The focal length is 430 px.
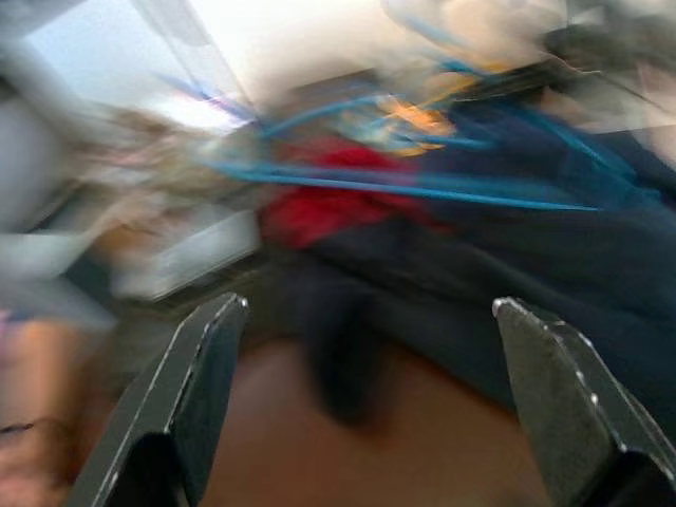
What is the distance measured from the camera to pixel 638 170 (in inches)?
13.41

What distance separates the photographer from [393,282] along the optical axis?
0.398 meters

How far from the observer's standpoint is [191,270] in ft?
1.739

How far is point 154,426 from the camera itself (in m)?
0.064

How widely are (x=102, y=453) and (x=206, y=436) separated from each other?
19mm

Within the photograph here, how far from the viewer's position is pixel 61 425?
49.0cm

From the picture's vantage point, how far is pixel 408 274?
0.395 meters

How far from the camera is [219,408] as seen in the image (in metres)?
0.087

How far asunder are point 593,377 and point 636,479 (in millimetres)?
16

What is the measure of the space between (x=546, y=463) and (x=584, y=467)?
1.5cm

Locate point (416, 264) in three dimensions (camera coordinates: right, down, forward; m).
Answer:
(0.069, 0.011, 0.398)

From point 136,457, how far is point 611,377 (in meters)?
0.078

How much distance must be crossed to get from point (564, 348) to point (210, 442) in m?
0.069

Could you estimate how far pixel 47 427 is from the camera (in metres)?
0.478

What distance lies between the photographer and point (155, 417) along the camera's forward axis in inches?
2.59

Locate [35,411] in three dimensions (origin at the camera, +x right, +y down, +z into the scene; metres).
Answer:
(-0.347, 0.179, 0.486)

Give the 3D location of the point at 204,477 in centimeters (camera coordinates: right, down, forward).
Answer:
(-2.5, 4.1, 7.8)
